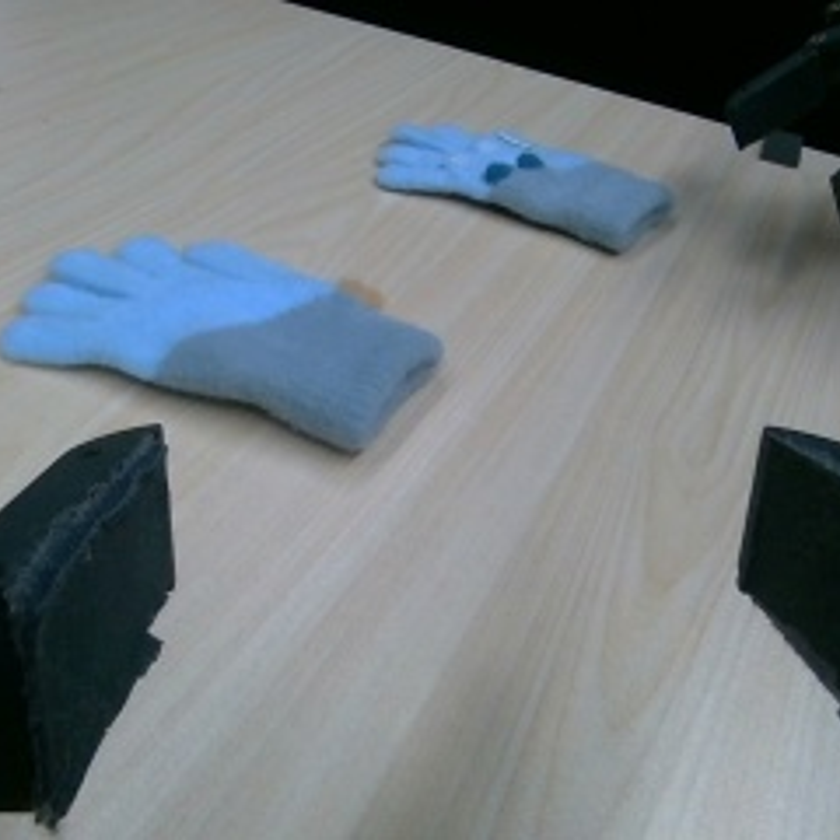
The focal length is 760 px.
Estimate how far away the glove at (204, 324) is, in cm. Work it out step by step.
Real size ≈ 13.1 cm
Edge pixels: (47, 282), (422, 383)
Size in the image = √((422 − 47)² + (383 − 282)²) = 388 px
Depth = focal length × real size ÷ size in the image = 760 × 13.1 ÷ 388 = 25.7 cm
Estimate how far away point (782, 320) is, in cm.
29.4
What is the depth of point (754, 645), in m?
0.184
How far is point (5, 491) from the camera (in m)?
0.197
